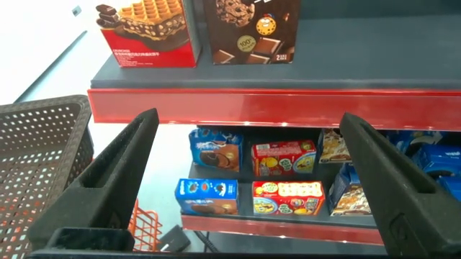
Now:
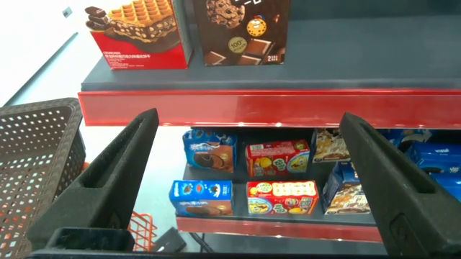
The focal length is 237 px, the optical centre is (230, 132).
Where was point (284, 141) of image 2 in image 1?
[290, 141]
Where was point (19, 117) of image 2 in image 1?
[29, 113]
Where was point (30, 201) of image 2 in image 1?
[39, 196]
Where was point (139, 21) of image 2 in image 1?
[149, 19]
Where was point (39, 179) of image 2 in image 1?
[49, 174]
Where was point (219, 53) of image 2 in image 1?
[227, 52]
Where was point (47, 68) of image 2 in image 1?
[57, 66]
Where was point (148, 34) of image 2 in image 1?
[157, 32]
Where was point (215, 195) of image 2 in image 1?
[221, 194]
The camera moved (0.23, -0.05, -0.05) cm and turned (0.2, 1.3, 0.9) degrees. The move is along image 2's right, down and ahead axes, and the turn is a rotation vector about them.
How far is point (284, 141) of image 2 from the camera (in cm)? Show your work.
Match in image 1: (290, 141)
Lens distortion: small
Without the rotation = (290, 141) rotated by (-0.2, -1.3, -0.9) degrees = (284, 141)
Disparity in x = 284 − 284 = 0 px, too small to triangulate
Depth by eye ≈ 59.2 cm
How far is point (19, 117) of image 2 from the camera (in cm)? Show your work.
Match in image 1: (29, 113)
Lens distortion: small
Without the rotation = (29, 113) rotated by (-0.2, -1.3, -0.9) degrees = (19, 117)
Disparity in x = 19 − 19 = 0 px, too small to triangulate
Depth by eye ≈ 34.9 cm
